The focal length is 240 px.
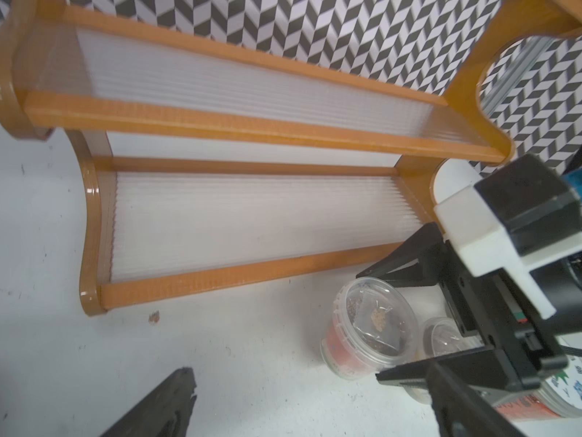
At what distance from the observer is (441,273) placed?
22.0cm

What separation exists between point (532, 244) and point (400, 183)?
40.2cm

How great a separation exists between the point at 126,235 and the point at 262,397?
8.41 inches

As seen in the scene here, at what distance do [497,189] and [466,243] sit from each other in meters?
0.028

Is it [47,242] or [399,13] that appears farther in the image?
[399,13]

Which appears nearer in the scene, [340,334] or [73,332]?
[340,334]

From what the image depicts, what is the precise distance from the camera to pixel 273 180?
39.8cm

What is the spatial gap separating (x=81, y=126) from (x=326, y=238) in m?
0.282

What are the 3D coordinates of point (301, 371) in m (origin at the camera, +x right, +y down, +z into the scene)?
(0.011, 0.146, 0.239)

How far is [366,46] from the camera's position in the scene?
513 millimetres

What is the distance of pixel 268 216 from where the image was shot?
349mm

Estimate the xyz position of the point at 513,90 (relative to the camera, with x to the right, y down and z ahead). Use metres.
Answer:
(0.596, -0.321, 0.661)

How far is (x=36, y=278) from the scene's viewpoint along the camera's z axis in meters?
0.230

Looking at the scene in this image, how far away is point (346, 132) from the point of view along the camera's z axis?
227 millimetres

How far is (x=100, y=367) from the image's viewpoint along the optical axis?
20.0 centimetres

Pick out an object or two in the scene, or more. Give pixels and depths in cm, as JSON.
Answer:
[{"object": "red-orange label", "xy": [339, 349], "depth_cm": 19.1}]

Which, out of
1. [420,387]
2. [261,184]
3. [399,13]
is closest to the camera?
[420,387]

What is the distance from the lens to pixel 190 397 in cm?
8.8
